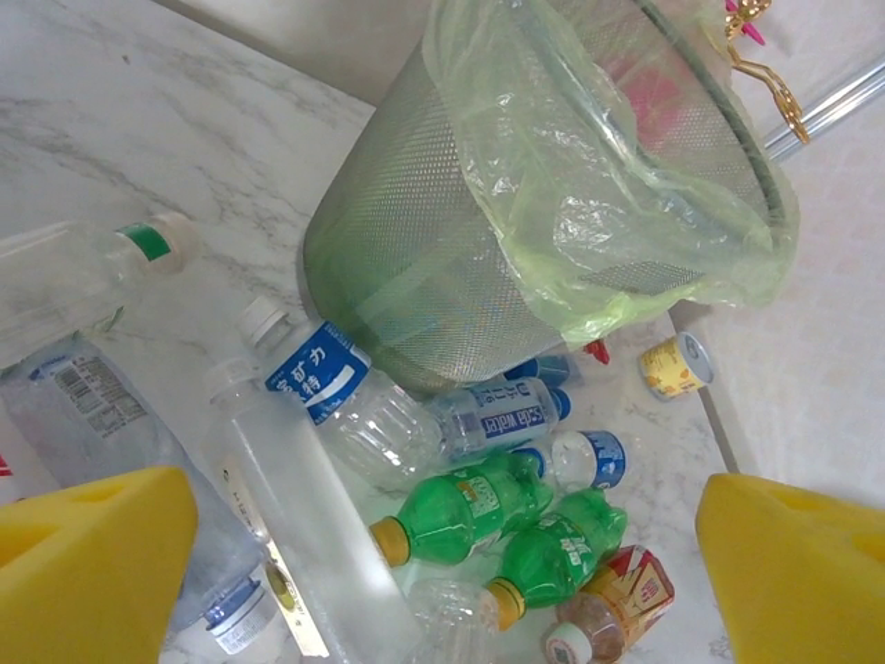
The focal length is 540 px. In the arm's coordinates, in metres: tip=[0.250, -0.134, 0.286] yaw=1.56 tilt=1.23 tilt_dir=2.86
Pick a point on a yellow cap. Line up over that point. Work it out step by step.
Yellow cap: pixel (389, 531)
Where the gripper would land: (125, 630)
Offset right in the picture ≈ 0.128 m
Offset up in the picture ≈ 0.064 m
Picture right, in the arm's axes = (cos(yaw), sin(yaw)) = (cos(1.56), sin(1.56)) = (0.011, 1.000)
Picture up, in the arm's axes = (-sin(yaw), cos(yaw)) = (-1.000, 0.011)
Move = offset right × picture right + offset up × picture up = 0.128 × (0.011, 1.000) + 0.064 × (-1.000, 0.011) = (-0.063, 0.129) m
New position = tip + move = (0.250, -0.134) + (-0.063, 0.129) = (0.187, -0.005) m
Length of the move = √((-0.063)² + 0.129²) = 0.144 m
Already lined up (within 0.02 m)? 0.144 ≥ 0.02, so no
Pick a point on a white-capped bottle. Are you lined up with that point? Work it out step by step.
White-capped bottle: pixel (374, 425)
Where the gripper would land: (125, 630)
Offset right in the picture ≈ 0.105 m
Offset up in the picture ≈ 0.128 m
Picture right, in the arm's axes = (cos(yaw), sin(yaw)) = (cos(1.56), sin(1.56)) = (0.011, 1.000)
Picture up, in the arm's axes = (-sin(yaw), cos(yaw)) = (-1.000, 0.011)
Move = offset right × picture right + offset up × picture up = 0.105 × (0.011, 1.000) + 0.128 × (-1.000, 0.011) = (-0.127, 0.106) m
New position = tip + move = (0.250, -0.134) + (-0.127, 0.106) = (0.123, -0.028) m
Length of the move = √((-0.127)² + 0.106²) = 0.165 m
Lined up (within 0.02 m)? 0.165 ≥ 0.02, so no
